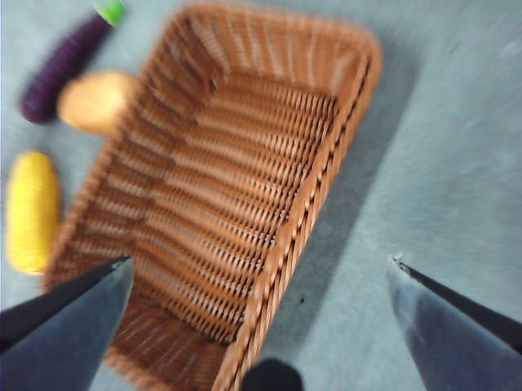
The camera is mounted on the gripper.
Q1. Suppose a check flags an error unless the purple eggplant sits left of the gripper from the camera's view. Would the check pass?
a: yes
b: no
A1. a

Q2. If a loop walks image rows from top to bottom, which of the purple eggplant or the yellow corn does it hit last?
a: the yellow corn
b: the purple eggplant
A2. a

